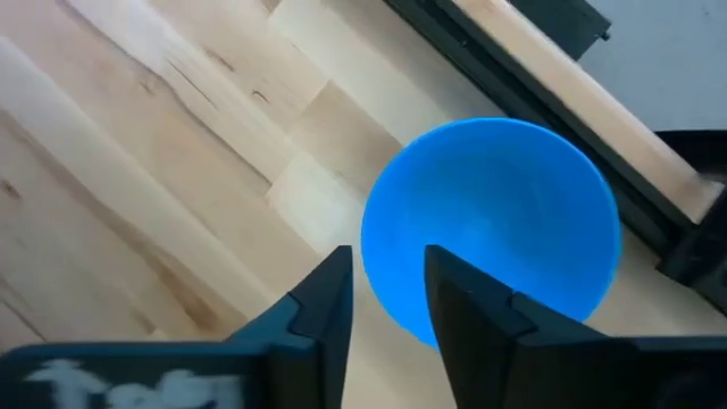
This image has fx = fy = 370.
Say which is more distant from the camera: the point at column 28, row 306 or the point at column 503, row 35. -> I think the point at column 28, row 306.
Of the point at column 626, row 206 and the point at column 77, row 207, which is a longer way from the camera? -> the point at column 77, row 207
How much more distant from the viewpoint is the point at column 235, row 116 than the point at column 668, row 231? Answer in m. -> Looks like 0.047 metres.
Check whether the distance from the camera to the point at column 514, row 16 exceeds 0.26 metres. -> No.
How far apart are the point at column 28, row 306 and the point at column 514, row 16 in real space, point to point? Answer in m. -> Just about 0.402 metres.
what is distance between the point at column 77, row 207 and the point at column 503, row 35
Answer in m. -> Best guess: 0.308 metres.
